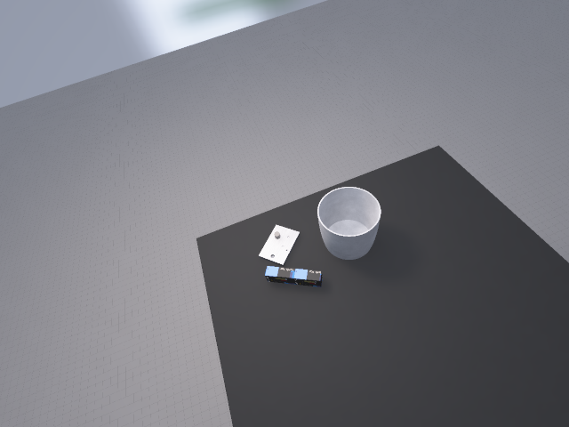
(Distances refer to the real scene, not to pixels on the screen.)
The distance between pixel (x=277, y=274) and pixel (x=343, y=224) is 31 cm.
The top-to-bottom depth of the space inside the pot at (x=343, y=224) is 16 cm.
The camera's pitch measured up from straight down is 38 degrees.
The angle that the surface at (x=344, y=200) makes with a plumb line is 2 degrees.
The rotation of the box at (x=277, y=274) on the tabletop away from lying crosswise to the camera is 10 degrees.
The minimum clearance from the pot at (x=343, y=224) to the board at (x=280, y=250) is 8 cm.
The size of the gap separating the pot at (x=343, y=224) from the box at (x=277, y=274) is 8 cm.
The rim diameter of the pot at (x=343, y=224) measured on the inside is 18 cm.
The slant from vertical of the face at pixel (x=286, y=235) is 90 degrees.
